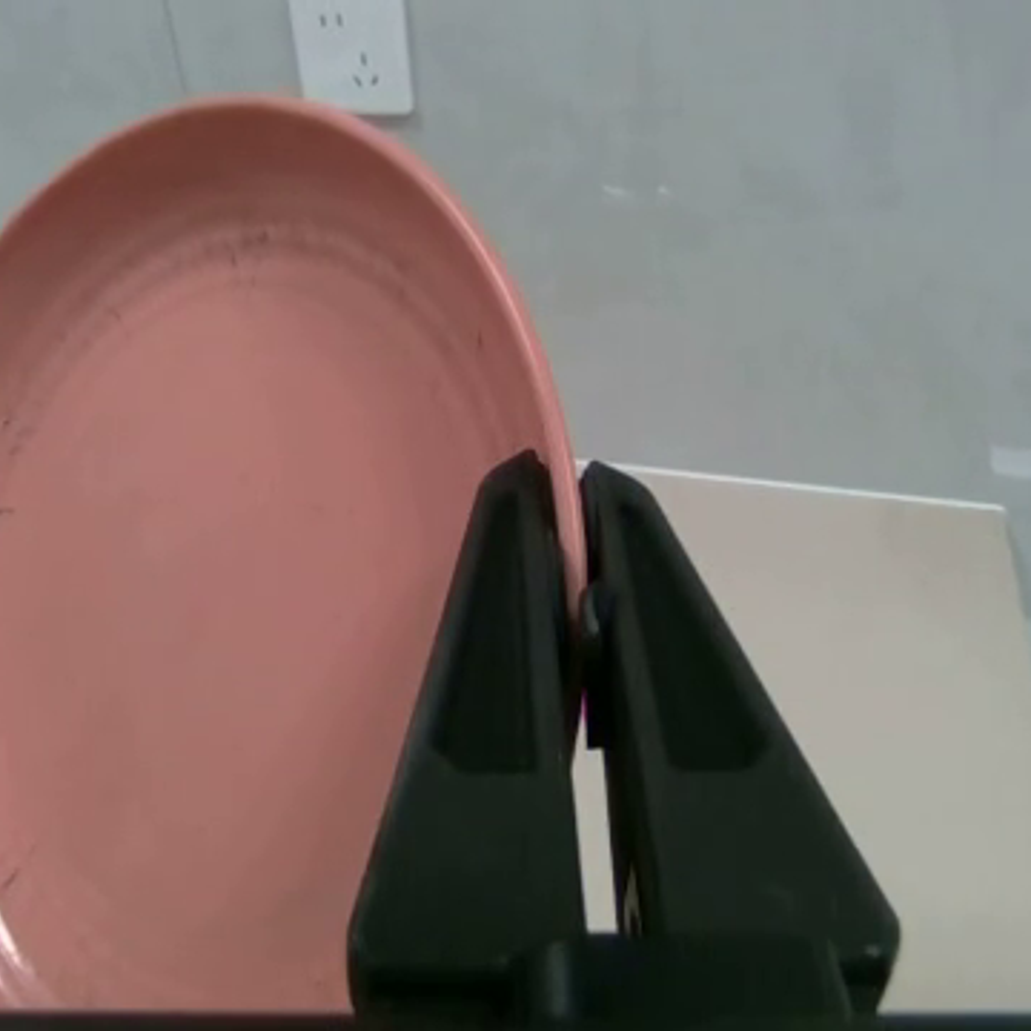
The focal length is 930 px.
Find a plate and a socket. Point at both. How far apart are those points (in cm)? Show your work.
Plate: pixel (190, 545), depth: about 17.4 cm
Socket: pixel (353, 52), depth: about 59.7 cm
Difference across the image: about 30.6 cm
Depth difference = 59.7 - 17.4 = 42.3 cm
Total distance = sqrt(difference across the image^2 + depth difference^2) = sqrt(30.6^2 + 42.3^2) = 52.2 cm
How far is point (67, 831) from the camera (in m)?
0.176
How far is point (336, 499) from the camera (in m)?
0.160
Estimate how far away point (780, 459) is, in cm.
67.9
